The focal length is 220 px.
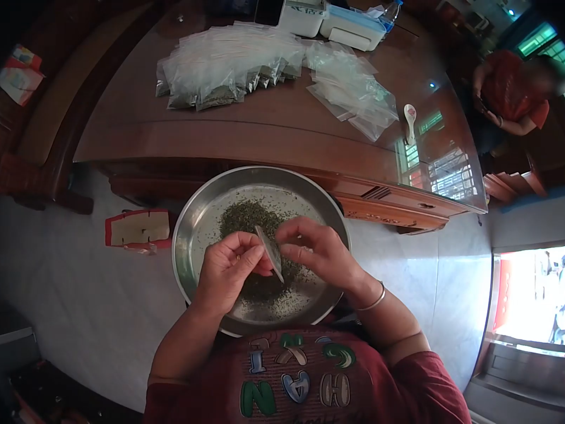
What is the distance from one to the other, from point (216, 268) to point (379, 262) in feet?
3.041

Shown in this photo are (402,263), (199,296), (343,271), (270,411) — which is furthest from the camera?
(402,263)

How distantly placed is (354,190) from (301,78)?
380mm

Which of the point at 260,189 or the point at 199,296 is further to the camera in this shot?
the point at 260,189

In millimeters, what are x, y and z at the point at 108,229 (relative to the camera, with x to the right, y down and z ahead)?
(-608, 43, 574)

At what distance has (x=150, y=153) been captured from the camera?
17.05 inches

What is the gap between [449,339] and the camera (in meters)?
0.929

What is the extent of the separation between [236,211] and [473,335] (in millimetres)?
1935

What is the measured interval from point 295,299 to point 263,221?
16.4 cm

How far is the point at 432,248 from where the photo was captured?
1.034 m

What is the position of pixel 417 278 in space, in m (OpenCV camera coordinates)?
(0.738, 0.347, 0.977)

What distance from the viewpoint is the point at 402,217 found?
704 mm

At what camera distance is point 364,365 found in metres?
0.187

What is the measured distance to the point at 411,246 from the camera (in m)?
0.998

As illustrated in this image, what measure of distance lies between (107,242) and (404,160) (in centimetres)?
385.8

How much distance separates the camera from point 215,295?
22.3 centimetres

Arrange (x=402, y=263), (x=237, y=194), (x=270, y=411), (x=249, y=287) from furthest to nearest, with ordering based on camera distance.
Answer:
(x=402, y=263) → (x=237, y=194) → (x=249, y=287) → (x=270, y=411)

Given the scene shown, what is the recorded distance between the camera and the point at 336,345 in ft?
0.762

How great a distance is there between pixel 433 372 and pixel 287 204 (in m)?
0.404

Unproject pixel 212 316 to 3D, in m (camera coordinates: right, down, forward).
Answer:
(-0.086, 0.123, 0.228)

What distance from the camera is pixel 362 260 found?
0.957 meters

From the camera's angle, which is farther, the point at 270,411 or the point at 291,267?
the point at 291,267

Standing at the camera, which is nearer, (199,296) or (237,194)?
(199,296)
